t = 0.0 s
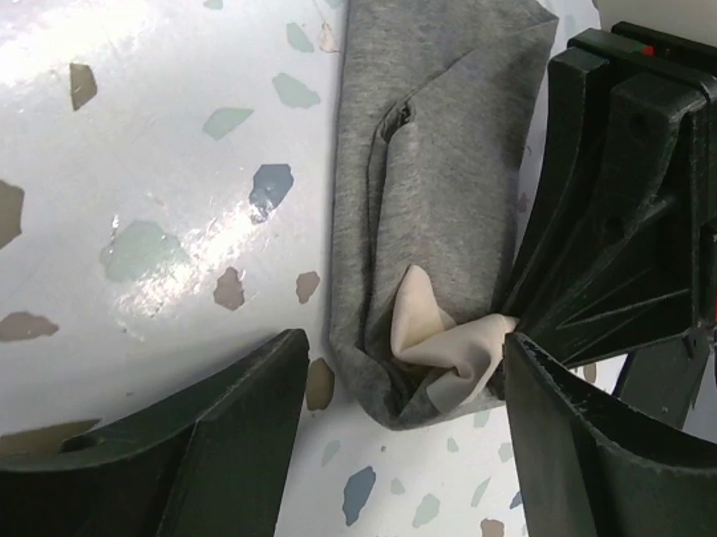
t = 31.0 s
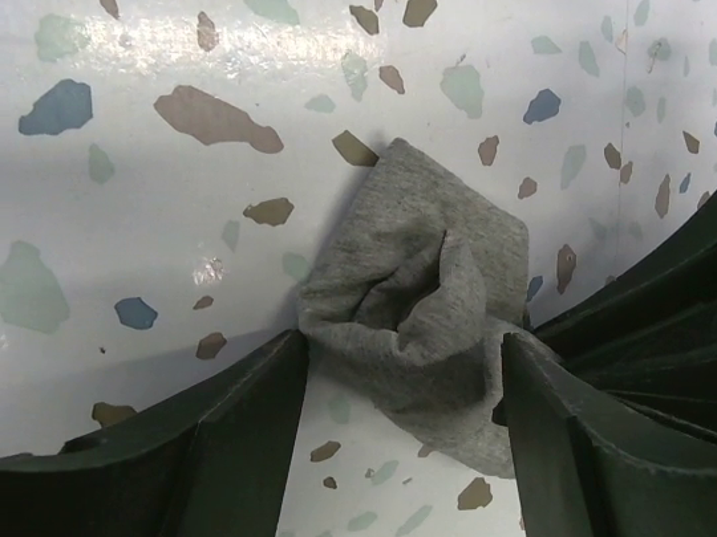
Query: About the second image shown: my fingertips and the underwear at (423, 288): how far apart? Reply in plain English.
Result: About 0.019 m from the underwear at (423, 288).
